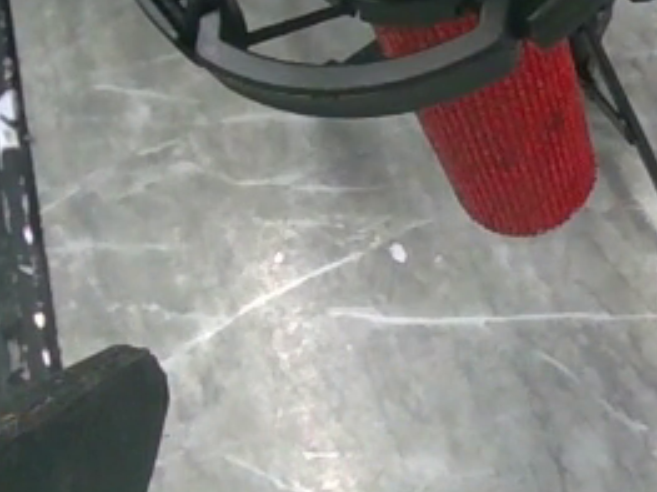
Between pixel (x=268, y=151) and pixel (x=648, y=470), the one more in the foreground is pixel (x=648, y=470).
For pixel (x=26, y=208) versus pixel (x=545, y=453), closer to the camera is pixel (x=545, y=453).
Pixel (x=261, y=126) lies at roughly 0.436 m from the camera.
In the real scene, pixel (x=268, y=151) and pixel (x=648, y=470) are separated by 0.191 m, point to point.
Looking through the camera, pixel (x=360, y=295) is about 0.393 m away.
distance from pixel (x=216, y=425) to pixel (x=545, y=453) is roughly 0.118 m
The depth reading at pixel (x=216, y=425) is 0.393 m.
